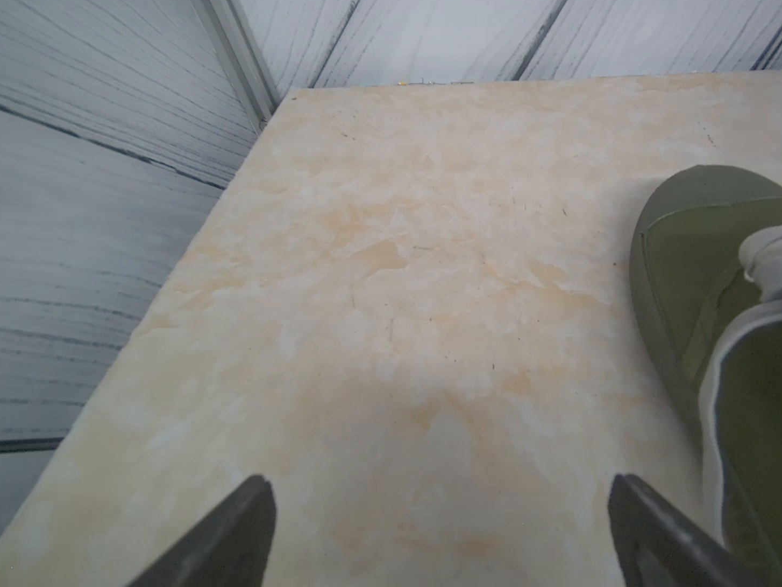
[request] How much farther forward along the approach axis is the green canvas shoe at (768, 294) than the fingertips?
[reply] 5.1 centimetres.
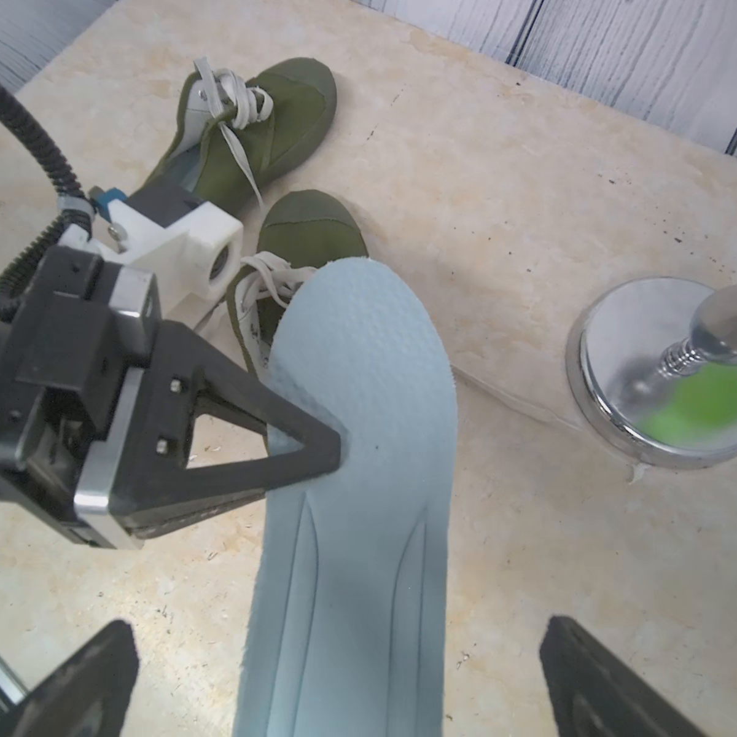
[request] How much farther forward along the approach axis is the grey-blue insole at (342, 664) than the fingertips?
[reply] 1.9 centimetres.
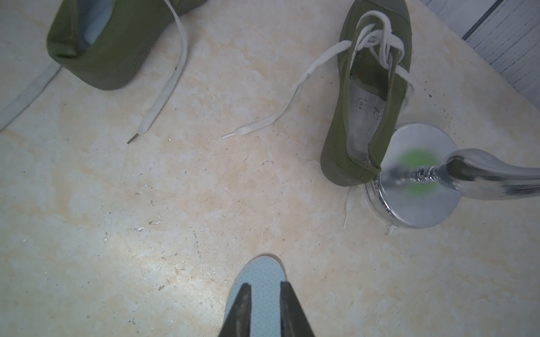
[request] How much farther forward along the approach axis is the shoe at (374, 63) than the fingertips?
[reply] 20.8 centimetres.
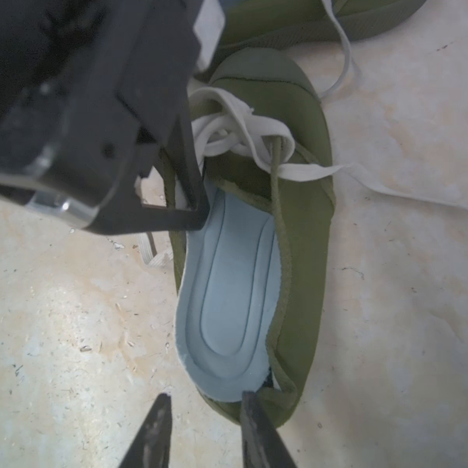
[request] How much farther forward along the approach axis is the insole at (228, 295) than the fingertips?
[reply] 6.6 centimetres.
